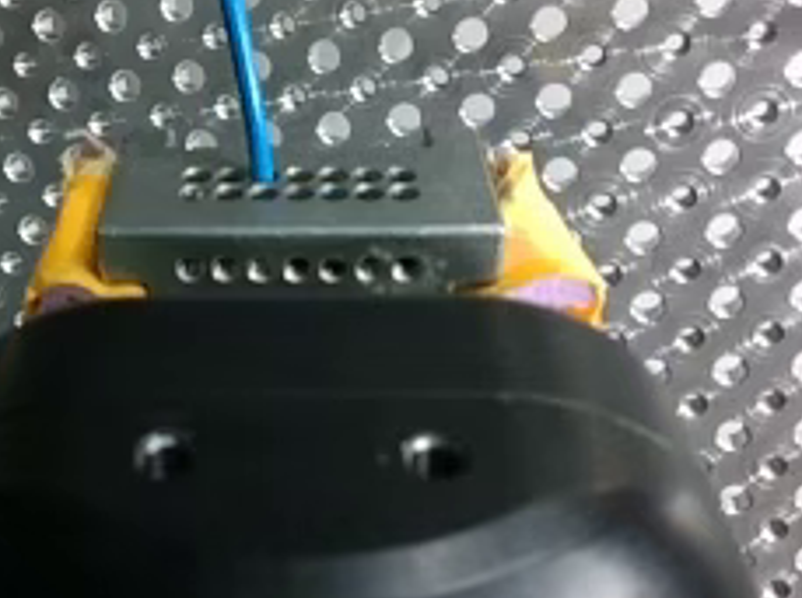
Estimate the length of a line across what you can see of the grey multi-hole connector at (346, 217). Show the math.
Physical size ≈ 4.3 cm
Edges: (98, 234), (497, 208)
Size in the image = √((497 - 98)² + (234 - 208)²) = 400 px
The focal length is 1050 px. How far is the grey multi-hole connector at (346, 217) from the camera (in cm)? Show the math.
Distance = focal length · physical size / size in the image = 1050 · 4.3 / 400 = 11.3 cm
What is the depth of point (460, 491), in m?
0.070
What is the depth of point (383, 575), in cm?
6.5
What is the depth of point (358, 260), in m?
0.113
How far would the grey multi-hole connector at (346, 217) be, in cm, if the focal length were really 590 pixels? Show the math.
Distance = focal length · physical size / size in the image = 590 · 4.3 / 400 = 6.3 cm
